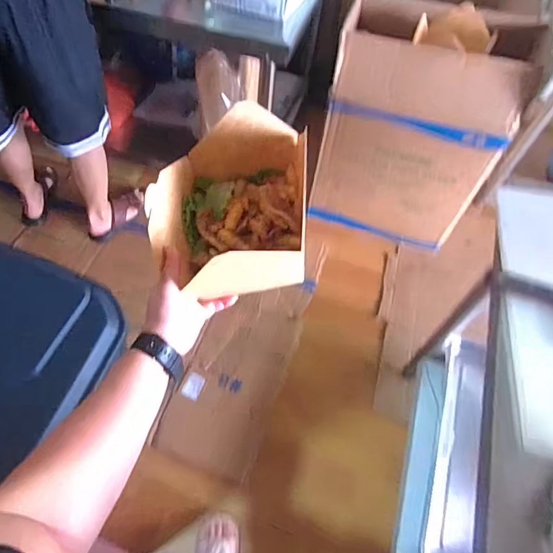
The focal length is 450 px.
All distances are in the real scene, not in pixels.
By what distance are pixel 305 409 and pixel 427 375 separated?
36.4cm

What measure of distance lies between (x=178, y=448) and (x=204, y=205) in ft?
3.28

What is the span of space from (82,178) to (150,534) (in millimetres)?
1054

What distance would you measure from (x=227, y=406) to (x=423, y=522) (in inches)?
23.47

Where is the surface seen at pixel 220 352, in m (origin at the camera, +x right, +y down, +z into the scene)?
(-0.185, 0.244, 1.445)

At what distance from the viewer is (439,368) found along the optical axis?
1.26m

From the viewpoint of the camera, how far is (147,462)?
1.20m

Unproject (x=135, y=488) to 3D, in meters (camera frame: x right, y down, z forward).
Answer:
(-0.378, 0.564, 1.177)

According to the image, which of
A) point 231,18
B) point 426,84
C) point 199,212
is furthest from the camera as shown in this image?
point 426,84

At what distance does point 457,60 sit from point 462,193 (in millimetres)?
390

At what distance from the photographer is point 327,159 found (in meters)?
1.50

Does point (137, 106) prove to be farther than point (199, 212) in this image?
Yes

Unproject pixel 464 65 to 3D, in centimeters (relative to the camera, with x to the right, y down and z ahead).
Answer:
(47.3, -54.1, 121.7)

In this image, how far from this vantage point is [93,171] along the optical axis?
1392mm

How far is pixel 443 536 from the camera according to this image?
1.09 meters

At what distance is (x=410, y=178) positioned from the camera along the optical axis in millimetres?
1460

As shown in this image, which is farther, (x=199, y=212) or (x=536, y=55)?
(x=536, y=55)

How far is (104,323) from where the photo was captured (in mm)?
775

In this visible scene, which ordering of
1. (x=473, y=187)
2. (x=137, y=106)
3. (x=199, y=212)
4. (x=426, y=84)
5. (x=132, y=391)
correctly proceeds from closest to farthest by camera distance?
1. (x=132, y=391)
2. (x=199, y=212)
3. (x=426, y=84)
4. (x=473, y=187)
5. (x=137, y=106)

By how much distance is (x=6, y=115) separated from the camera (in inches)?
43.23

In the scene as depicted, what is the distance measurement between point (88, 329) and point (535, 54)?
1254 mm

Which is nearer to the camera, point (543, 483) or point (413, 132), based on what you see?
point (543, 483)

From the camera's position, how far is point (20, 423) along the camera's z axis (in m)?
0.68
